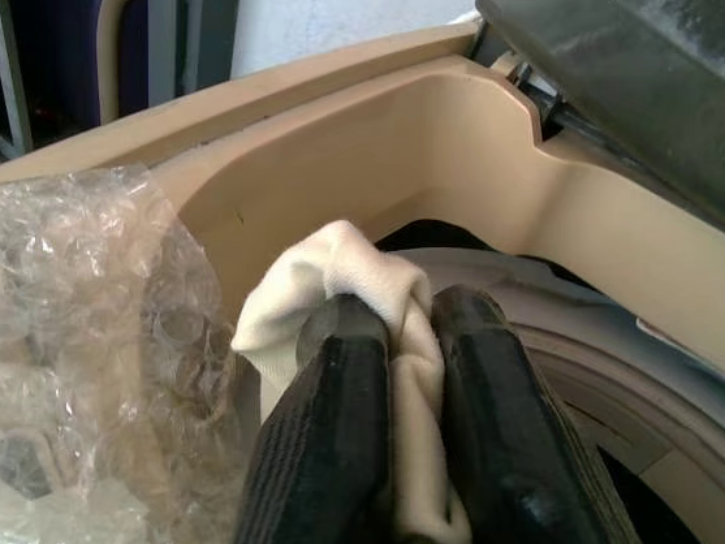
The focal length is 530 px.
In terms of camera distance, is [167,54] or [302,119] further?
[167,54]

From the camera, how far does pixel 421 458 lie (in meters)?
0.062

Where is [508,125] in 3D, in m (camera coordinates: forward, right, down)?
(0.278, 0.077, -0.078)

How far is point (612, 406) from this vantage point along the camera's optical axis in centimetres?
35.6

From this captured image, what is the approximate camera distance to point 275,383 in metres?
0.112

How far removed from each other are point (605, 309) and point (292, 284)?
29.9 centimetres

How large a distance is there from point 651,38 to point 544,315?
0.569 feet

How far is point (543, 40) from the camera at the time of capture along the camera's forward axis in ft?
0.874

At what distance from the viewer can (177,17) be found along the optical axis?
613 millimetres

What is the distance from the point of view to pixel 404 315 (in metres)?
0.080

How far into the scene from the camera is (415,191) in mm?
294

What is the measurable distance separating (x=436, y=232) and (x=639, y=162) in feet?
0.385

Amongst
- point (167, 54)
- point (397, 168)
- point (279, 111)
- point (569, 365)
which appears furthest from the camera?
point (167, 54)

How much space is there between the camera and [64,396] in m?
0.116

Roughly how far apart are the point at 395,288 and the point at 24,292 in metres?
0.087

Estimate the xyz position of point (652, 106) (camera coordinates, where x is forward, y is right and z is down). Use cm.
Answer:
(24.6, 13.7, -7.8)

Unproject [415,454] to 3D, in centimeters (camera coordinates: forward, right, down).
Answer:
(6.3, 0.6, 2.2)

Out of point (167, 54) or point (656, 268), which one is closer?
point (656, 268)

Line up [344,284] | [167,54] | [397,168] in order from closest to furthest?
[344,284], [397,168], [167,54]

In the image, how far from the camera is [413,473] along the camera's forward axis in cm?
6.1

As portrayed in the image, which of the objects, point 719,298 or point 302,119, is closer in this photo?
point 302,119

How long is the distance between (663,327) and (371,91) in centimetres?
21.4

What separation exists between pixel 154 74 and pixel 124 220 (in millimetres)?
608
